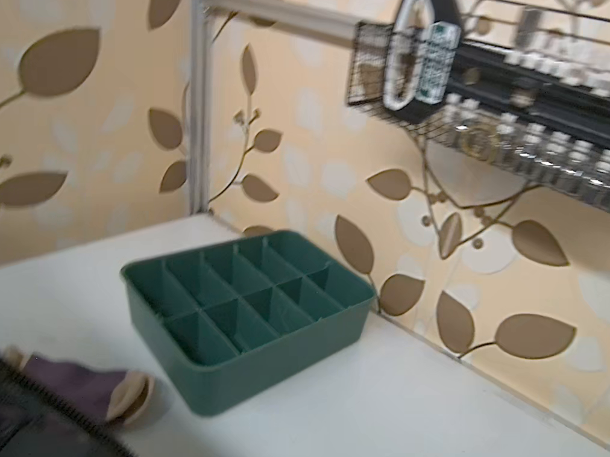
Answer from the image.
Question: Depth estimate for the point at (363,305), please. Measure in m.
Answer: 0.584

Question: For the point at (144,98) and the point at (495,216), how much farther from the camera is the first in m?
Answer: 0.269

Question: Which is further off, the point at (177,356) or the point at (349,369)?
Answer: point at (349,369)

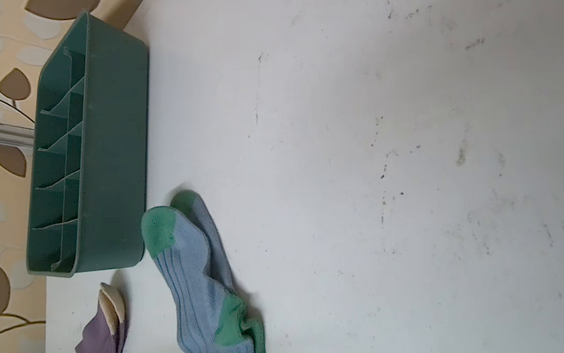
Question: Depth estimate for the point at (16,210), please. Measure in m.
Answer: 0.776

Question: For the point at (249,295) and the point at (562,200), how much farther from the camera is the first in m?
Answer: 0.129

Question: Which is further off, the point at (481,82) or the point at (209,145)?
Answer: point at (209,145)

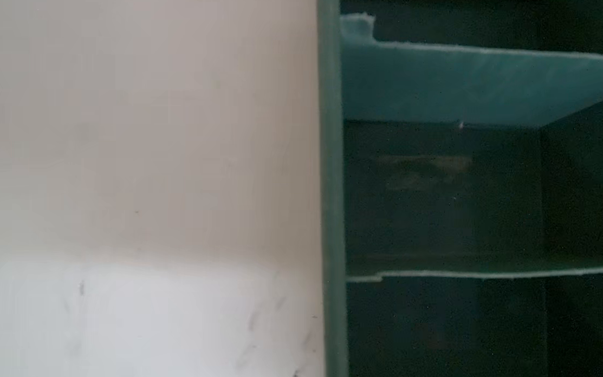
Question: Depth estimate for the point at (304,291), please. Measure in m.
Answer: 0.161

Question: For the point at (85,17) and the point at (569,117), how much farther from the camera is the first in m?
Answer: 0.023

